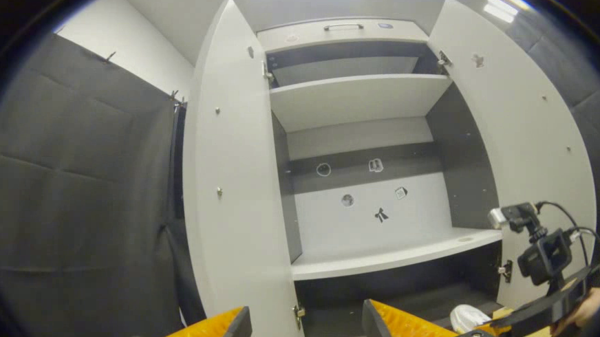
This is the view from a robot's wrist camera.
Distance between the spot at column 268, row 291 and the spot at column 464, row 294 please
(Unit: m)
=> 0.556 m.
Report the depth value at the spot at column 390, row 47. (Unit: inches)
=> 24.6 in.
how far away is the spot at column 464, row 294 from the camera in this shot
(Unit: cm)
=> 38.4 cm.
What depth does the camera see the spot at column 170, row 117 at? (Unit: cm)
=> 114.6 cm.
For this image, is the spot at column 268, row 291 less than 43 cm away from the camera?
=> Yep.
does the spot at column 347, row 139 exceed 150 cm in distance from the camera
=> Nope.
